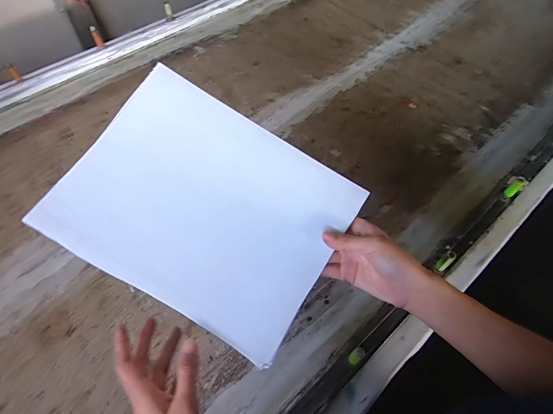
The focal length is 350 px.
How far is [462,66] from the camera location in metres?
0.834

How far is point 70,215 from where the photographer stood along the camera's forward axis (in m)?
0.339

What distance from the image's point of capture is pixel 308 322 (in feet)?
1.668

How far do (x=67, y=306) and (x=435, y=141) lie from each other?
70.6 centimetres

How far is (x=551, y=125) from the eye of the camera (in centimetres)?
73.4

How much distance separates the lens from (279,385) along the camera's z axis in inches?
18.32

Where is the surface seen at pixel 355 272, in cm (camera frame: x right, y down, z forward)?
(8.6, 7.2, 38.0)

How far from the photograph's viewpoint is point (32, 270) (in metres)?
0.551

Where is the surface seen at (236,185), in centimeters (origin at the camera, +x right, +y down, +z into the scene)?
(-4.3, -2.4, 38.2)

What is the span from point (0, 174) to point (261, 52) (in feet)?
1.970

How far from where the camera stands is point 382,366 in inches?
19.14

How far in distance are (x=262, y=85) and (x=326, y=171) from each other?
1.553ft

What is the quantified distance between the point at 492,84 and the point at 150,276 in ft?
2.774

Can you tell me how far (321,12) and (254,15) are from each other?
18.3cm

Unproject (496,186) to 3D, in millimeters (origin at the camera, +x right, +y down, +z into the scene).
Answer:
(398, -37, 634)

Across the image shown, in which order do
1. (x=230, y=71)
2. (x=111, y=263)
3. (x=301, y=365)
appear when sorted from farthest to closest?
(x=230, y=71) > (x=301, y=365) > (x=111, y=263)

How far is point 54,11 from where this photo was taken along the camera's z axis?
102.9cm

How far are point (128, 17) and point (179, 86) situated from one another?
105.0 cm

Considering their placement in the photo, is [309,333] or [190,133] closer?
[190,133]

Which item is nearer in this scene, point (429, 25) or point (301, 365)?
point (301, 365)

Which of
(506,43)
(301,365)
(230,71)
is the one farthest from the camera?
(506,43)

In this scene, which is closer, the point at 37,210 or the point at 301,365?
the point at 37,210

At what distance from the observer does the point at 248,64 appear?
813 millimetres
